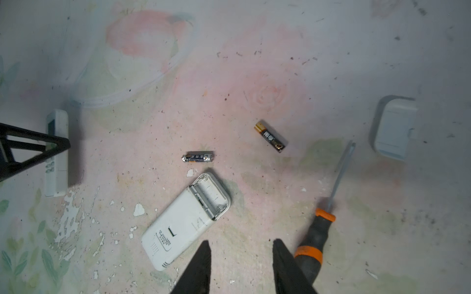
Sweeping sideways from the photo's centre, which direction gets you to the white cover at <394, 127> before you hit the edge, left or right?
=> Right
Suppose a camera move to centre the white cover at <394, 127> is too small. Which side of centre will the white cover at <394, 127> still be on, left or right?
=> Right
Put a dot at the midpoint of the silver-ended battery at <198, 157> and the gold-ended battery at <270, 136>: is the gold-ended battery at <270, 136> to the dot's left or right?
=> Right
A guess about which side of the gold-ended battery at <270, 136> the silver-ended battery at <198, 157> is on turned out incorrect. Which side was guessed, right or left?
=> Right
